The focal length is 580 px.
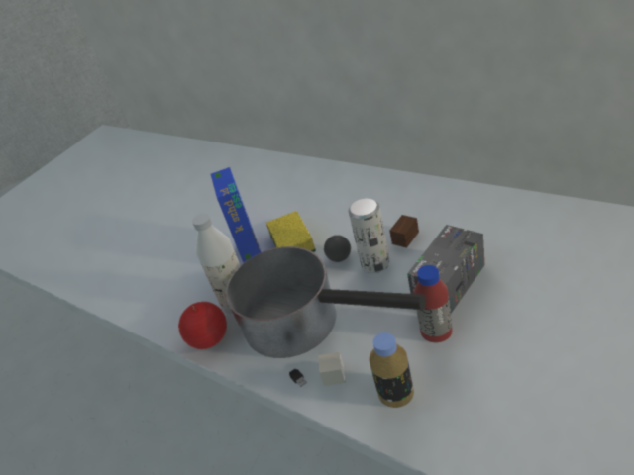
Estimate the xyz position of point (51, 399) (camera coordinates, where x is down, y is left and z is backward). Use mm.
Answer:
(531, 870, -1845)

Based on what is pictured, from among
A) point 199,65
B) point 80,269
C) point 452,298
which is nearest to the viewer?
point 452,298

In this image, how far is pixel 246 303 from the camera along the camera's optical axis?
102.1 cm

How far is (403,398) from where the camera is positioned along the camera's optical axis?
0.819m

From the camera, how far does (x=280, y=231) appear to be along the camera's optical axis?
3.755 ft

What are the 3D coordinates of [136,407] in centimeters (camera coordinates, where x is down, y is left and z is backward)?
(52.1, 55.4, -174.6)

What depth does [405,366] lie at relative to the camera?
0.789 m

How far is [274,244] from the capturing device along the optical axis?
3.816 ft

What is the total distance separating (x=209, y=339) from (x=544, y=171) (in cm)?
74.6

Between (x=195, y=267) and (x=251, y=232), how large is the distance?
17.1 cm

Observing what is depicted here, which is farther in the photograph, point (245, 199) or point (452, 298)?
point (245, 199)

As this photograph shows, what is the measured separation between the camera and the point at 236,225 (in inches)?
41.75

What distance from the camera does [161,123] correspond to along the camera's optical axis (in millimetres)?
1835

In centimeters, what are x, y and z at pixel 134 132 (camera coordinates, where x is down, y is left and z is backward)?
(-32.4, 56.1, -174.7)

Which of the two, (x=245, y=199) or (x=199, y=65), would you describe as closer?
(x=245, y=199)

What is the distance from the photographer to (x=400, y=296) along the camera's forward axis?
2.709 ft

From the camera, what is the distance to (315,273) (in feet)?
3.320

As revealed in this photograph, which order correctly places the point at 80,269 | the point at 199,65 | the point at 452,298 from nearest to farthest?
the point at 452,298 < the point at 80,269 < the point at 199,65

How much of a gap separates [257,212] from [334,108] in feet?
1.086

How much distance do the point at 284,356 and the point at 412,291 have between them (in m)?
0.232

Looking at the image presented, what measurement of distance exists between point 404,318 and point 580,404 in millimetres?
278

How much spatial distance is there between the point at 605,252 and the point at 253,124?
958 mm
